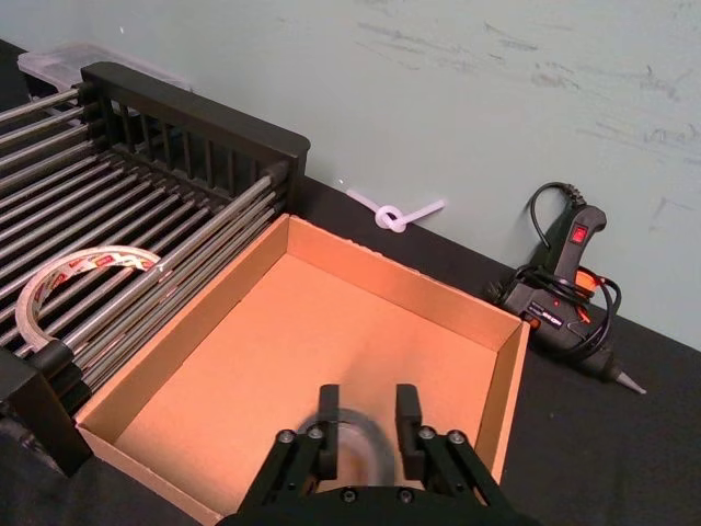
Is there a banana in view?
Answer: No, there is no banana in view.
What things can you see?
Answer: A cardboard box, a metal-barred rack, rings of tape, a knotted pale purple strip, a black corded tool and a clear plastic container.
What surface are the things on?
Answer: They are on a black surface next to a pale, scuffed wall.
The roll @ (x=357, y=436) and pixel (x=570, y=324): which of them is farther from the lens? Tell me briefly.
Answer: Pixel (x=570, y=324), I'd say.
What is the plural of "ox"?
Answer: The plural of "ox" is "oxen".
